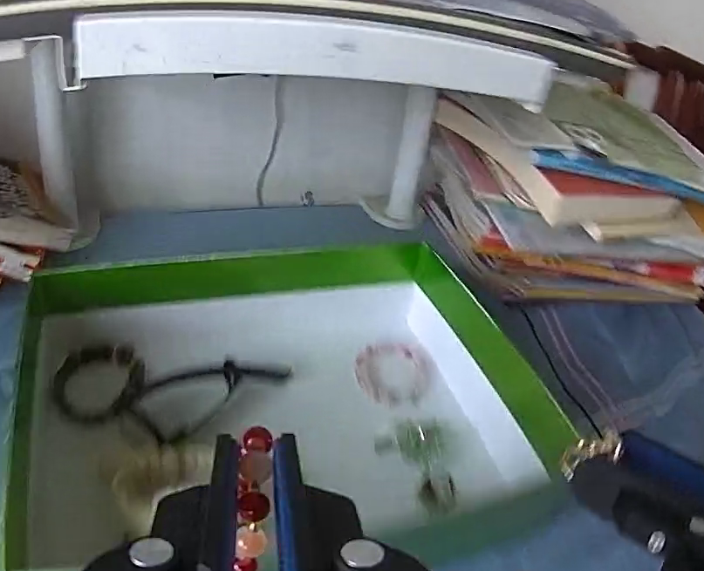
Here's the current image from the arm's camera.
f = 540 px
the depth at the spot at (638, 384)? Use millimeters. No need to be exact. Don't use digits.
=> Four hundred seventeen millimetres
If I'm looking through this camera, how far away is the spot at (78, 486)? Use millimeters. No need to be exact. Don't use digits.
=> Two hundred fifty-one millimetres
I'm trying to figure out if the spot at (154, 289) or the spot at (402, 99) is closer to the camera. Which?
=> The spot at (154, 289)
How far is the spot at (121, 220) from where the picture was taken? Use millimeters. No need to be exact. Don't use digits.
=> Five hundred eight millimetres
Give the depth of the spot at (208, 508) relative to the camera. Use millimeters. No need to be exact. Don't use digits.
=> Eighty-six millimetres
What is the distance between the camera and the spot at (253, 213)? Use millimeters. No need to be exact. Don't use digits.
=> Five hundred sixty-two millimetres
